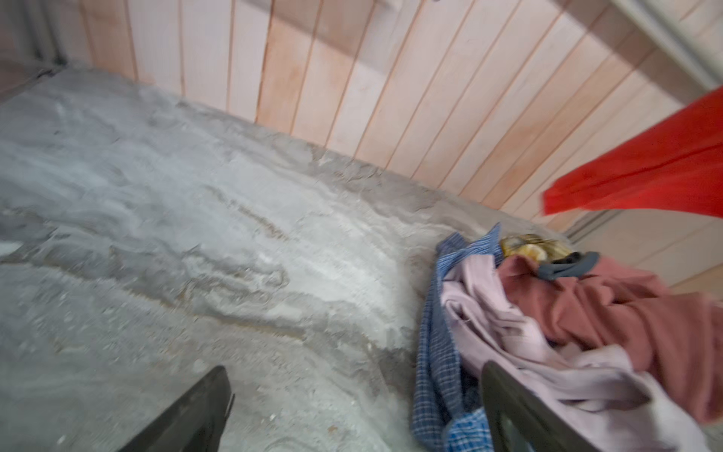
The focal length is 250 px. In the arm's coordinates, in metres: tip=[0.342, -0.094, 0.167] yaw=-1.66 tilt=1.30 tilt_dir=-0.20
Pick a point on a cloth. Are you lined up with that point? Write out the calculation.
Cloth: at (616, 305)
Spot straight below the gripper: (276, 449)
Error right in the picture: about 0.349 m
Error up in the picture: about 0.125 m
Picture right, in the arm's axes = (cos(yaw), sin(yaw)) = (cos(-1.66), sin(-1.66)) = (-0.089, -0.996)
Picture up, in the arm's axes = (-sin(yaw), cos(yaw)) = (0.996, -0.089)
Move = error right * picture right + error up * picture up = 0.349 * (-0.089, -0.996) + 0.125 * (0.996, -0.089) = (0.093, -0.359) m
Goal = tip + move = (0.342, -0.094) + (0.093, -0.359) = (0.435, -0.453) m
Length of the move = sqrt(0.093^2 + (-0.359)^2) = 0.371 m
Lined up (within 0.02 m)? 0.371 >= 0.02, so no
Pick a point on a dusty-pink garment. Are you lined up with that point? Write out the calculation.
Dusty-pink garment: at (611, 402)
Spot straight below the gripper: (276, 449)
Error right in the picture: about 0.250 m
Error up in the picture: about 0.025 m
Picture right, in the arm's axes = (cos(yaw), sin(yaw)) = (cos(-1.66), sin(-1.66)) = (-0.089, -0.996)
Picture up, in the arm's axes = (-sin(yaw), cos(yaw)) = (0.996, -0.089)
Move = error right * picture right + error up * picture up = 0.250 * (-0.089, -0.996) + 0.025 * (0.996, -0.089) = (0.003, -0.251) m
Goal = tip + move = (0.342, -0.094) + (0.003, -0.251) = (0.345, -0.345) m
Length of the move = sqrt(0.003^2 + (-0.251)^2) = 0.251 m
Lined up (within 0.02 m)? 0.251 >= 0.02, so no
